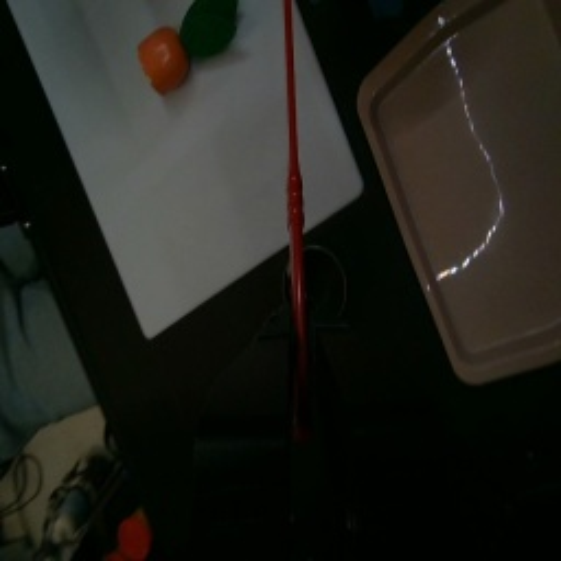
the spot at column 84, row 277 depth ... 42.8 centimetres.
the pale tray at column 472, row 198 range from camera ... 27.0 centimetres.
estimated depth of the spot at column 502, row 40 ... 25.0 centimetres.
the spot at column 193, row 408 or the spot at column 424, row 334 nearer camera ... The spot at column 424, row 334.
depth to the spot at column 476, row 150 ... 26.4 centimetres.
